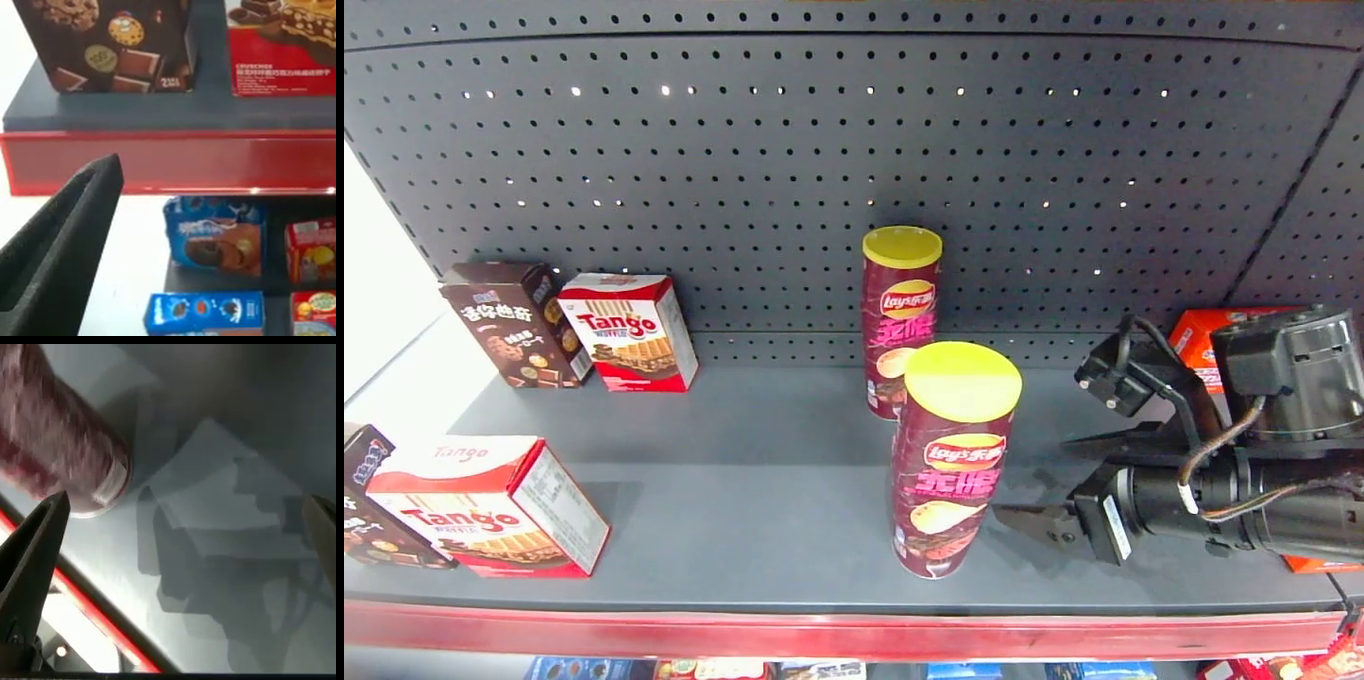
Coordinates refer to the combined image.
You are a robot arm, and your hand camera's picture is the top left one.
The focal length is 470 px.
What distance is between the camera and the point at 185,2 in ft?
0.822

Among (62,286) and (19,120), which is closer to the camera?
(62,286)

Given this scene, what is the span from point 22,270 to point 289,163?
0.600 ft

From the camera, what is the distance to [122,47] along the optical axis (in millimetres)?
258

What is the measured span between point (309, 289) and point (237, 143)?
0.348 metres

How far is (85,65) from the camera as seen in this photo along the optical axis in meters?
0.271

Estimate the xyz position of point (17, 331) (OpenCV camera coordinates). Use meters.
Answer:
(-0.024, 0.027, 0.081)

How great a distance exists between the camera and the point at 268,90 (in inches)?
10.39

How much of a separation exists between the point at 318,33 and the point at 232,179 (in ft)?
0.294

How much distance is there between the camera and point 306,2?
0.223 metres

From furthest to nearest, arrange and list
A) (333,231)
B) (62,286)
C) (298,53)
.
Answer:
(333,231) → (298,53) → (62,286)

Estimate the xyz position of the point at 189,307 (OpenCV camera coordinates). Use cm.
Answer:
(2.4, 15.2, 50.6)

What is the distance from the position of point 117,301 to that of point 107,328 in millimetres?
62

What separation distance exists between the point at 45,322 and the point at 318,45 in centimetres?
20.2

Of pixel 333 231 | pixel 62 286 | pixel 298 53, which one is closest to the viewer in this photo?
pixel 62 286

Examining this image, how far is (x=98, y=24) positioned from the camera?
25.1 centimetres

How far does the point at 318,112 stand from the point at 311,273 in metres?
0.327

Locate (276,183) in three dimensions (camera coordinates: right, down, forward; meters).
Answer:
(0.061, 0.009, 0.258)

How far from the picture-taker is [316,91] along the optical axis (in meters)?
0.259

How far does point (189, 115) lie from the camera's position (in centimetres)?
26.2

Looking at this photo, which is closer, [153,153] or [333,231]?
[153,153]

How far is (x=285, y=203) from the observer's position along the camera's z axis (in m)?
0.513

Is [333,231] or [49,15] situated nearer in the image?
[49,15]
